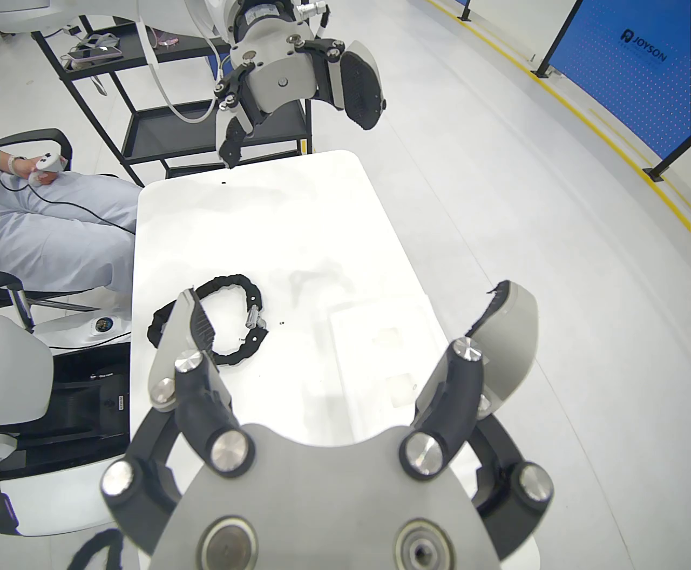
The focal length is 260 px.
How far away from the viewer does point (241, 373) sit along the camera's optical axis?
1.545 feet

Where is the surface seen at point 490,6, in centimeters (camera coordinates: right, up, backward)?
(157.9, 279.2, -236.5)

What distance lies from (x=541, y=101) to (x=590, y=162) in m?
0.767

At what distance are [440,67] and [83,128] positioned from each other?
2.898 meters

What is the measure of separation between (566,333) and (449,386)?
1540 millimetres

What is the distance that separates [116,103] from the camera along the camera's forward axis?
5.845 feet

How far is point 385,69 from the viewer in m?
2.144

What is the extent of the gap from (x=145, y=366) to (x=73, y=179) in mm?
666

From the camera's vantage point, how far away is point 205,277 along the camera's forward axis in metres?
0.549

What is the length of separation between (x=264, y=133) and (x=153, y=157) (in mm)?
441

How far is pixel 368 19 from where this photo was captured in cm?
265.8

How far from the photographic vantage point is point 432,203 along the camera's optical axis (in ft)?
4.874

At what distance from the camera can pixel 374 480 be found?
54 mm

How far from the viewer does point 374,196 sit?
666 mm

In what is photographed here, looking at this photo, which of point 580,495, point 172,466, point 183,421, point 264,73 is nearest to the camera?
point 183,421

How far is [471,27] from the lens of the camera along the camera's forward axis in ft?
8.467

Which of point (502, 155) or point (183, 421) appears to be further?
point (502, 155)

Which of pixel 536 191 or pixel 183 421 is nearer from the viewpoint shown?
pixel 183 421

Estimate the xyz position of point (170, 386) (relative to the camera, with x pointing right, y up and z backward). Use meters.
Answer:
(-0.056, -0.037, -0.084)

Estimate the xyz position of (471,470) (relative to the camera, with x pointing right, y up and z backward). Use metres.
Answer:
(0.217, -0.317, -0.400)

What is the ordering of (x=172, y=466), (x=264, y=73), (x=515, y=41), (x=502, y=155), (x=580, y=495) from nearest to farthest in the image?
(x=264, y=73) < (x=172, y=466) < (x=580, y=495) < (x=502, y=155) < (x=515, y=41)

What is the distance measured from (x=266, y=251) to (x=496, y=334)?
0.552 metres
